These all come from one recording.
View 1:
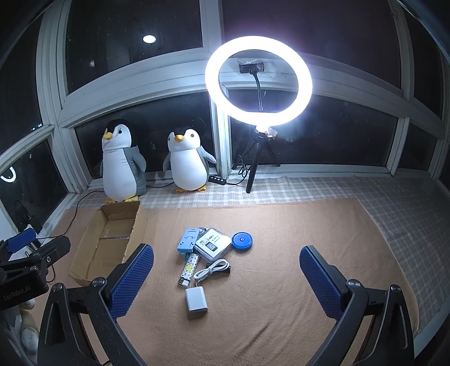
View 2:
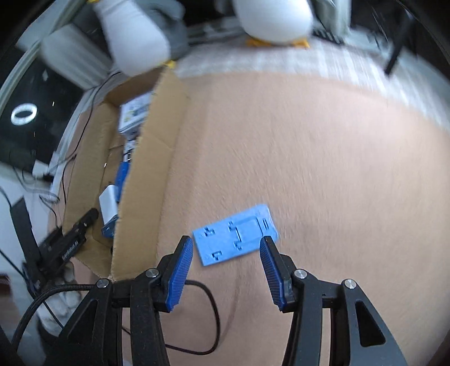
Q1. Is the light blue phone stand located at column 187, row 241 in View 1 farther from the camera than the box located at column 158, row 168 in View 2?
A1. Yes

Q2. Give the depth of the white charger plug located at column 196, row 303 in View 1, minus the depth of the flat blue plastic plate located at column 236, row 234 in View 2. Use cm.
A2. 11.4 cm

